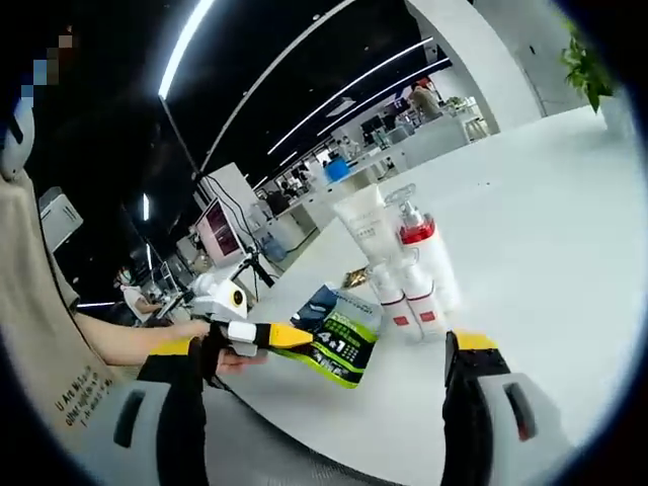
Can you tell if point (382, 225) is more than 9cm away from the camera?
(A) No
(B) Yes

(B)

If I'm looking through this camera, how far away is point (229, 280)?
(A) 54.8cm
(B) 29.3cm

(B)

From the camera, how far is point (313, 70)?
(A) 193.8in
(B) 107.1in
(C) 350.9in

(B)

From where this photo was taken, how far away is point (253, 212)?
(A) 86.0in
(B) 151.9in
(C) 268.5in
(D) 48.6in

(B)

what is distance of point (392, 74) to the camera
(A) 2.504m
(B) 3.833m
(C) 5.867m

(B)

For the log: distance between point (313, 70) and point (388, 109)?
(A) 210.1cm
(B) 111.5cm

(A)

